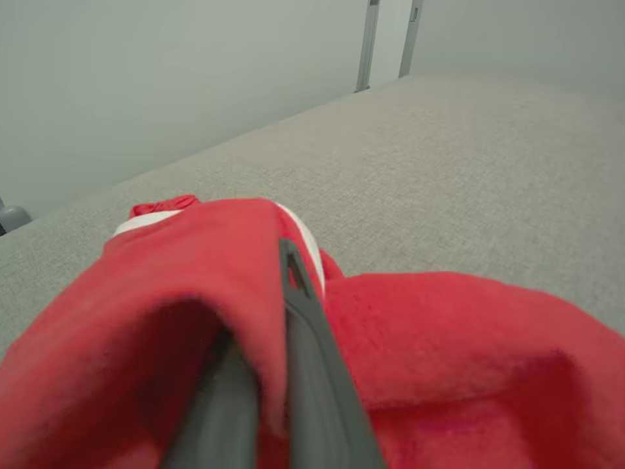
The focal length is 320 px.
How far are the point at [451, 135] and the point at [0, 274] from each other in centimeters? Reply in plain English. My estimate is 44.2 cm.
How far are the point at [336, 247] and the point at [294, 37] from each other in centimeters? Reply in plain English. My estimate is 76.6 cm.
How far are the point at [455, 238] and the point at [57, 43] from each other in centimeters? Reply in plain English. My estimate is 57.6 cm.
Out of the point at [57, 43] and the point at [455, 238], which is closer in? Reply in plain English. the point at [455, 238]
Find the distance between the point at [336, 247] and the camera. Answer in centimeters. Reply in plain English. Its depth is about 21.6 cm.
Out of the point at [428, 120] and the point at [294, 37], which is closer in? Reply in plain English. The point at [428, 120] is closer to the camera.
